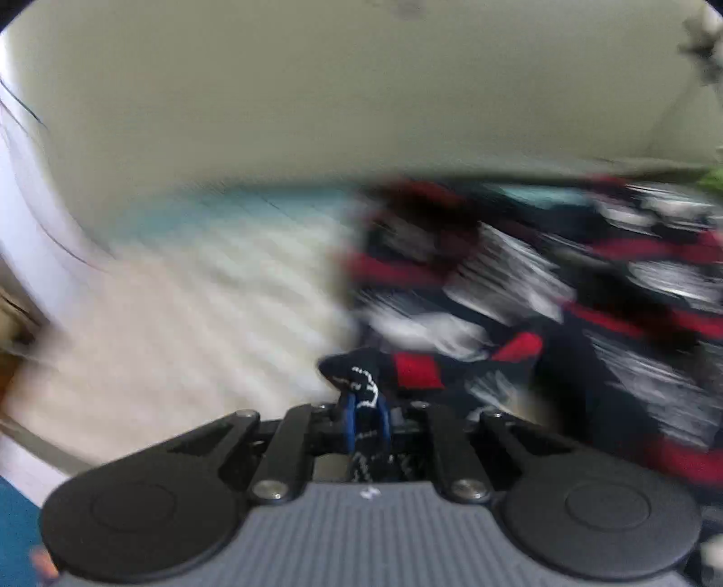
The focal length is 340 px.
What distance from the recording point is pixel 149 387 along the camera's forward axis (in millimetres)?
202

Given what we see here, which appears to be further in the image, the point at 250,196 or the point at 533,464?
the point at 250,196

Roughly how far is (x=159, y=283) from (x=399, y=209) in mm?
239

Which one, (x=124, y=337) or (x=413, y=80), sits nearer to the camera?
(x=124, y=337)

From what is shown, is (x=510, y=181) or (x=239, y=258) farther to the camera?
(x=510, y=181)

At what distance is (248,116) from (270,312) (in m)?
0.26

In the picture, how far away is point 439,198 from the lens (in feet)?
0.90

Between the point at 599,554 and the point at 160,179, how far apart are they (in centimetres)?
52.4

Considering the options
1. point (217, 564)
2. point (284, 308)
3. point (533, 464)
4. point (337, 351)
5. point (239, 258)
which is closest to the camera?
point (217, 564)

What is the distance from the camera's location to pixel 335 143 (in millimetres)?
367

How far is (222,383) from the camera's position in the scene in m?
0.20

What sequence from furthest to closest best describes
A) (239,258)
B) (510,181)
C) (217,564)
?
(510,181), (239,258), (217,564)

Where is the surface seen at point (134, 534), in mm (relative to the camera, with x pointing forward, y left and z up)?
(38, 41, -39)

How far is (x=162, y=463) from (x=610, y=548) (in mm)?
92

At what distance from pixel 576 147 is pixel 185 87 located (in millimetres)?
502

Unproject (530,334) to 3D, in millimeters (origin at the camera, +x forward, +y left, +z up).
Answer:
(170, -88, -13)

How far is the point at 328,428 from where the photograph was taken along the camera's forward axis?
98 mm

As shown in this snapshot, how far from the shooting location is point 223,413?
18.4 centimetres

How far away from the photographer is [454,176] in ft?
1.11

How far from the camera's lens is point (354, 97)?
0.33m

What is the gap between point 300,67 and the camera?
0.29m

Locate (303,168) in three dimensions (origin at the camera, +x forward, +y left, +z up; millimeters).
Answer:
(385, 81, 175)

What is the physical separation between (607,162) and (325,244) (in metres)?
0.38
